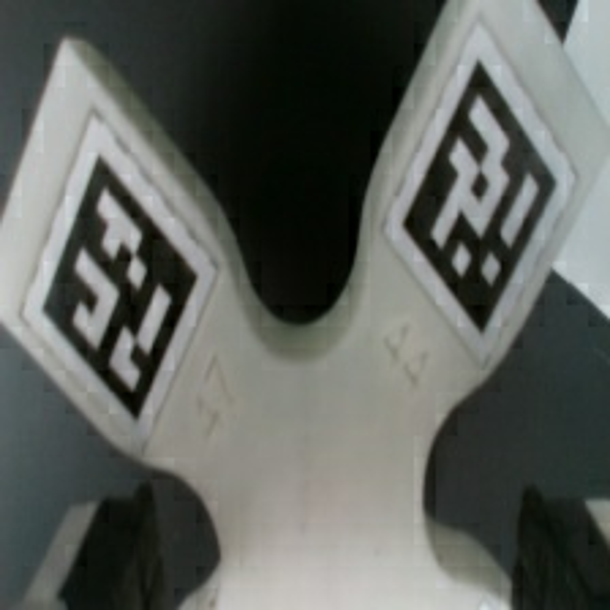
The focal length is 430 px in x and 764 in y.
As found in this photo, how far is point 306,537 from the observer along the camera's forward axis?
87 millimetres

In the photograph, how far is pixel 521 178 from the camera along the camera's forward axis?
0.251ft

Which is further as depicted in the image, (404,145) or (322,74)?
(322,74)

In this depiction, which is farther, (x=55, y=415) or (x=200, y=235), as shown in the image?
(x=55, y=415)

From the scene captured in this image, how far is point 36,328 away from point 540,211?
3.58 inches

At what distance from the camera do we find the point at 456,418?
127mm

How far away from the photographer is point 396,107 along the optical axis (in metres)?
0.112

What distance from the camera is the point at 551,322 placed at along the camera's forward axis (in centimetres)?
12.4

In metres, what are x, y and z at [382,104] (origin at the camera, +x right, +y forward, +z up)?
(0.019, 0.112, 0.029)

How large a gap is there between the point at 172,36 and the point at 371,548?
83 millimetres

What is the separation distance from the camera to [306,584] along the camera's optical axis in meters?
0.089

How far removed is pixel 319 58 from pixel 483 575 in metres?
0.078

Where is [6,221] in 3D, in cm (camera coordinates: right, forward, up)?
(-5.2, 7.4, 0.8)

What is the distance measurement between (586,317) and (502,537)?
0.044 metres

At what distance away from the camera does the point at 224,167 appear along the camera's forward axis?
113mm

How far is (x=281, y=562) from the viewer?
88mm

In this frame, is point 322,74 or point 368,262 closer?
point 368,262

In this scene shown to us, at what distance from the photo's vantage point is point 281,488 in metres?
0.085

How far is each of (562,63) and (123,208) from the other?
0.252 ft

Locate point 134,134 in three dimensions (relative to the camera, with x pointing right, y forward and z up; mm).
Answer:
(-30, 74, 16)

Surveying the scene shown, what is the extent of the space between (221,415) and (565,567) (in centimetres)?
6.0
